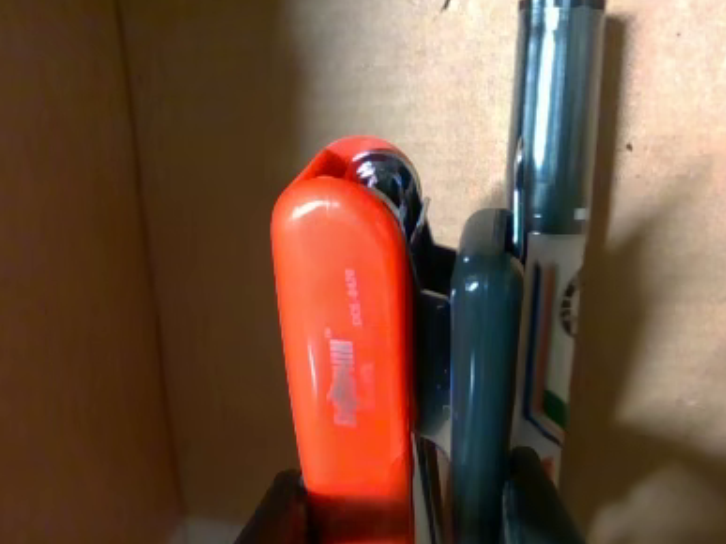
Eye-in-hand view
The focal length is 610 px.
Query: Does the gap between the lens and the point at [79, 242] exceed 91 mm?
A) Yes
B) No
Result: A
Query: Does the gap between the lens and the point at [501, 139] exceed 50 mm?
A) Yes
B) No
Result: A
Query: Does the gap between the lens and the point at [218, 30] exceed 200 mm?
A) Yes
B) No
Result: B
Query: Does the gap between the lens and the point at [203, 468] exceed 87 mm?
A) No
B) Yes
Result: B
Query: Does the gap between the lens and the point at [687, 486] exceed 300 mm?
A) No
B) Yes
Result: A
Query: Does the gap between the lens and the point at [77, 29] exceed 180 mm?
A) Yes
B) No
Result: B
